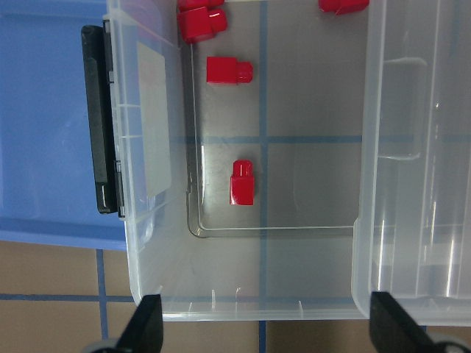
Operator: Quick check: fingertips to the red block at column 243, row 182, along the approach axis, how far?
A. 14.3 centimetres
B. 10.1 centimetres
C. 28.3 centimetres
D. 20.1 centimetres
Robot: C
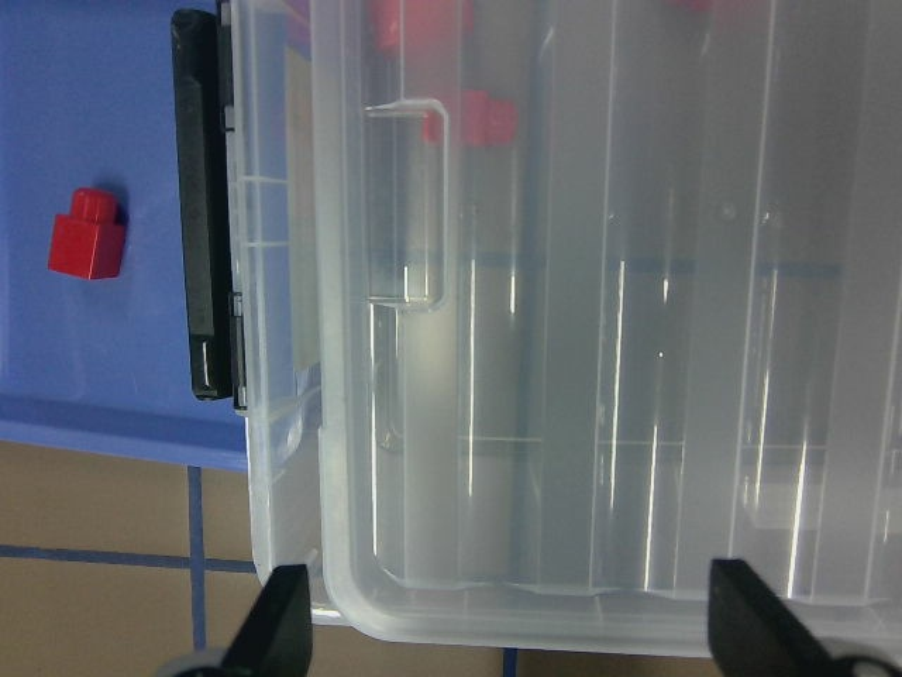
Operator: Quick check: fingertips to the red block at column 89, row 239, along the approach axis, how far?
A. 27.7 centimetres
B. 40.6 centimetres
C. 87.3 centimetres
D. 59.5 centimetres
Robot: A
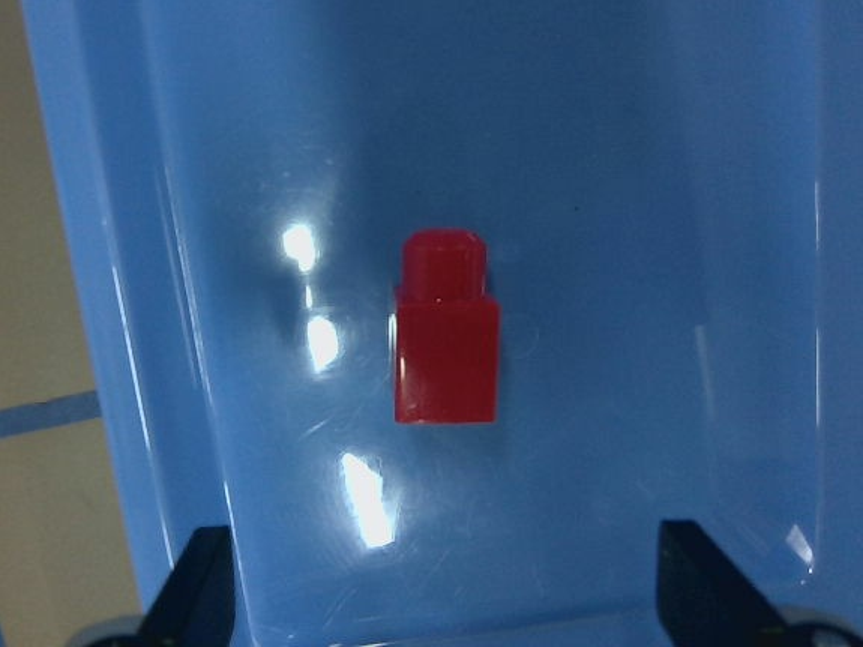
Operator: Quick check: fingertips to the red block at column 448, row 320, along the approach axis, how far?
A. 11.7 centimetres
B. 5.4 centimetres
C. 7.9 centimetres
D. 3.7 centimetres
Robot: B
